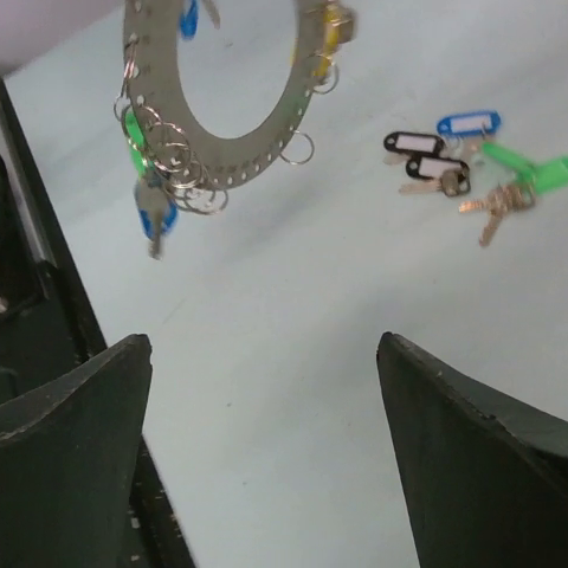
**Give the brass key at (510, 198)'s coordinates in the camera frame, in centimetres, with axes x forward, y right, z down.**
(37.1, 17.9, -6.4)

**vector from the fingertips to the blue tag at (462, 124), camera axes (x forward, y right, z down), in centimetres?**
(26.1, 16.0, -14.8)

